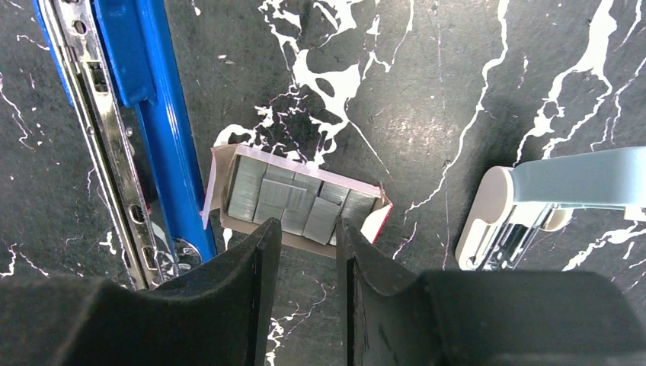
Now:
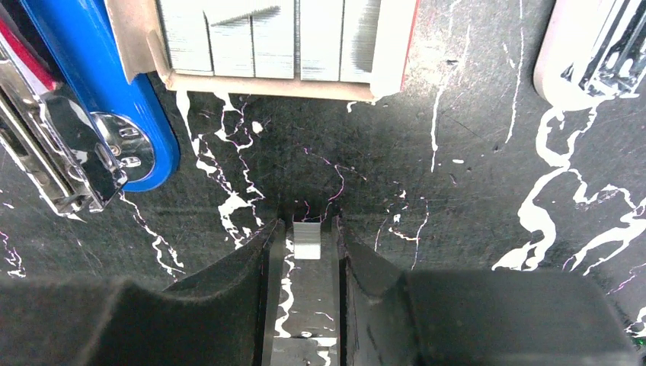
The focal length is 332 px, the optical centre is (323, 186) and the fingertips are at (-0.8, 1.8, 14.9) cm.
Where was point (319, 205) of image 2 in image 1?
[306, 306]
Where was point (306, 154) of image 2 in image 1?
[303, 275]
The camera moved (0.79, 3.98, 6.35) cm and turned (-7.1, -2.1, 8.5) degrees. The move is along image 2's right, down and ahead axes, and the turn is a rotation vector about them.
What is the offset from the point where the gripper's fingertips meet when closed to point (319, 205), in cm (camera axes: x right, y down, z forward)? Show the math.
Same point in image 1: (306, 306)
Lens distortion: small
With the camera's turn undone = (306, 306) rotated by (7.1, 2.1, -8.5) degrees = (333, 262)
Disparity in y = 262 − 205 = 57 px
Pixels from centre = 262 − 186 = 76 px
Depth = (focal length × move down − pixels from centre × move ahead) ÷ disparity = (332 × 3.98 − 76 × 6.35) ÷ 57 = (1321.36 − 482.6) ÷ 57 = 838.76 ÷ 57 = 14.7 cm
Right of the camera = (x − centre x) × depth ÷ focal length = (319 − 323) × 14.7 ÷ 332 = -0.2 cm
Down from the camera = (y − centre y) × depth ÷ focal length = (205 − 186) × 14.7 ÷ 332 = 0.8 cm
Offset = (right, down, depth) − fingertips = (-0.2, 0.8, 14.7) − (-0.8, 1.8, 14.9) = (0.6, -1.0, -0.2) cm
Would the fingertips close on that exact spot? maybe
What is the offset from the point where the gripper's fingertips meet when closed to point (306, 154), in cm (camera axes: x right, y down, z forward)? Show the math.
Same point in image 1: (303, 275)
Lens distortion: small
With the camera's turn undone = (303, 275) rotated by (7.1, 2.1, -8.5) degrees = (326, 233)
Disparity in y = 233 − 154 = 79 px
Pixels from centre = 233 − 186 = 47 px
Depth = (focal length × move down − pixels from centre × move ahead) ÷ disparity = (332 × 3.98 − 47 × 6.35) ÷ 79 = (1321.36 − 298.45) ÷ 79 = 1022.91 ÷ 79 = 12.9 cm
Right of the camera = (x − centre x) × depth ÷ focal length = (306 − 323) × 12.9 ÷ 332 = -0.7 cm
Down from the camera = (y − centre y) × depth ÷ focal length = (154 − 186) × 12.9 ÷ 332 = -1.2 cm
Offset = (right, down, depth) − fingertips = (-0.7, -1.2, 12.9) − (-0.8, 1.8, 14.9) = (0.1, -3.0, -2.0) cm
Would the fingertips close on that exact spot? no
